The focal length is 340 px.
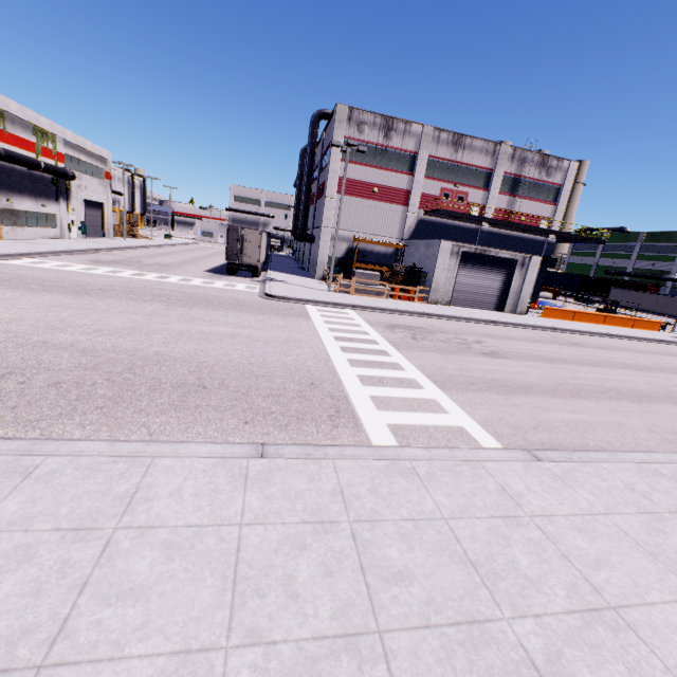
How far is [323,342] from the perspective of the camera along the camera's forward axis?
12789 mm

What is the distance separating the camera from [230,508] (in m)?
4.13

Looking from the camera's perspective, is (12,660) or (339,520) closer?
(12,660)

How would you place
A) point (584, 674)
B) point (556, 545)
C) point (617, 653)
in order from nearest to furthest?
point (584, 674), point (617, 653), point (556, 545)

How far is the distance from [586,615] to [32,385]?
942 centimetres

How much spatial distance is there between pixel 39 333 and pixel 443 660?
38.4ft

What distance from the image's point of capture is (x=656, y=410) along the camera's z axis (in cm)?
1071

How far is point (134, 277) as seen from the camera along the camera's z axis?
67.2 ft

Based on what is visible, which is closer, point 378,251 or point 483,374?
point 483,374

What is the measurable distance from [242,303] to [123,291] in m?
5.55

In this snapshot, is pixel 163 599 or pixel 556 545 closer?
pixel 163 599

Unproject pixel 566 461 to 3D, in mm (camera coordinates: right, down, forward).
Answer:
(4275, 2311, 6348)

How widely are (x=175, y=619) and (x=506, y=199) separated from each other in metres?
39.5

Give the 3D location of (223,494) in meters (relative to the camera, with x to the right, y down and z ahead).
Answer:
(-1.47, 1.99, 4.33)

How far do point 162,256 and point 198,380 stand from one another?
3245cm

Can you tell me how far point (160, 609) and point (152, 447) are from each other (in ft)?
8.09

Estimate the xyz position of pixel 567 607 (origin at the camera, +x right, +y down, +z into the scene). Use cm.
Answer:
(237, 279, 351)

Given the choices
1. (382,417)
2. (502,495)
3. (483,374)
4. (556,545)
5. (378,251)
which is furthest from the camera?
(378,251)

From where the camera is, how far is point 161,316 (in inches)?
509

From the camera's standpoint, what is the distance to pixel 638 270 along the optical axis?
67438 millimetres

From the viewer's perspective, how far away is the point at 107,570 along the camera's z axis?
10.5 feet

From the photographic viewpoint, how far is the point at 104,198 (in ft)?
146

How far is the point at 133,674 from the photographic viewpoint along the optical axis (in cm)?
250
